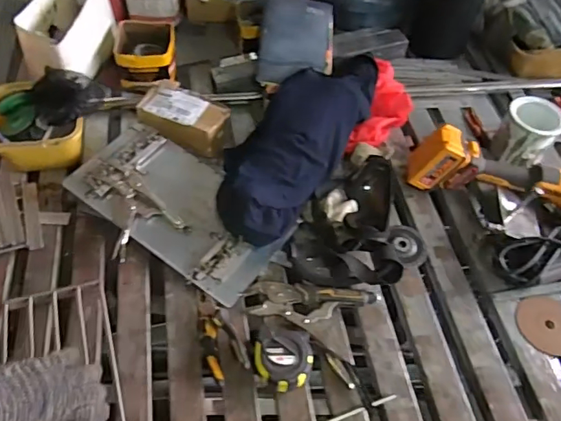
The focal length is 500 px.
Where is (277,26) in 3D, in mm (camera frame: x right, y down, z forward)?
(-7, -382, 1038)

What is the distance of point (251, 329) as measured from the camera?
785 mm

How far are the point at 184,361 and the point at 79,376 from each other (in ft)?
0.550

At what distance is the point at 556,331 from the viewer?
2.646 ft

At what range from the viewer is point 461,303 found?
0.837 meters

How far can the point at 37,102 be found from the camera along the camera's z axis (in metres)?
0.912

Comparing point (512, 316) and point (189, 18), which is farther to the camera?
point (189, 18)

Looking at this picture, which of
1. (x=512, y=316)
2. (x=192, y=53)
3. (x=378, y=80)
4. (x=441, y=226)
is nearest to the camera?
(x=512, y=316)

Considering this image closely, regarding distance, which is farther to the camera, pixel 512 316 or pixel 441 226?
pixel 441 226

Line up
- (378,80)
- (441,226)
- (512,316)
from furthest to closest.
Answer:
(378,80) → (441,226) → (512,316)

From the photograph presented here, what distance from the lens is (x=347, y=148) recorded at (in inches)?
39.93

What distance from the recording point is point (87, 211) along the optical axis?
2.851 feet

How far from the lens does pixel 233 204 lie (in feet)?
2.719

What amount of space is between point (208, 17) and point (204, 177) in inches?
19.67

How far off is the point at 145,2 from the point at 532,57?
2.879ft

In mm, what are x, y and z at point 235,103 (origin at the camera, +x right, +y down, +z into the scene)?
(-96, -229, 1063)

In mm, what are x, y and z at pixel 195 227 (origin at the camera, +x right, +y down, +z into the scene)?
(-148, 28, 856)

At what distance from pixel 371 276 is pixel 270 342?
0.193 m

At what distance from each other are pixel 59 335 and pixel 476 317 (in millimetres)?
657

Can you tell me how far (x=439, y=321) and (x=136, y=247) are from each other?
1.697 feet

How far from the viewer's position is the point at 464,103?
1.109 meters

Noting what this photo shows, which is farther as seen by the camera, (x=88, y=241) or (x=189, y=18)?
(x=189, y=18)

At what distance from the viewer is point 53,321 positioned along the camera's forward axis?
2.435 feet
